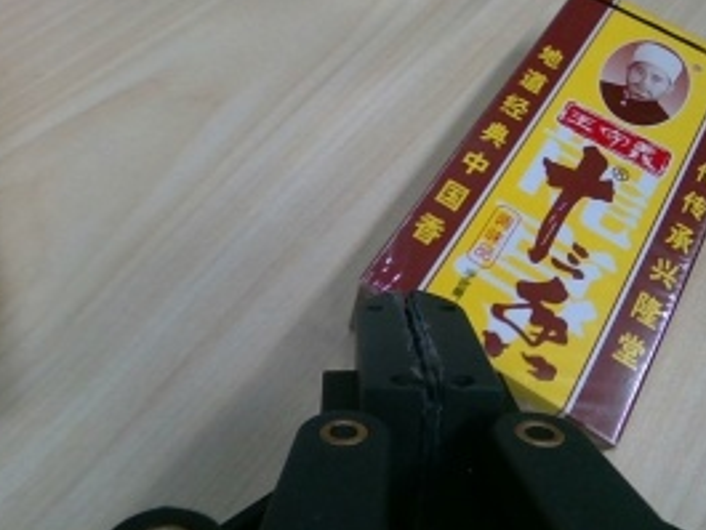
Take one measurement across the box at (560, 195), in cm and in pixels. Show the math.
Real size ≈ 6.2 cm
Endpoints: (461, 146), (694, 263)
Apparent size = √((694 − 461)² + (263 − 146)²) = 261 px
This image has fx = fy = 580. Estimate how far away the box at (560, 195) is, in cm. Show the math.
Distance from the camera = focal length × real size / apparent size = 580 × 6.2 / 261 = 13.8 cm
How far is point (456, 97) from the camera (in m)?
0.172
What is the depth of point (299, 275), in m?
0.142
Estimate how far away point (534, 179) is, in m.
0.140
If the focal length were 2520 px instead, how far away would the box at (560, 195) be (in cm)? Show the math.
Distance from the camera = focal length × real size / apparent size = 2520 × 6.2 / 261 = 59.9 cm
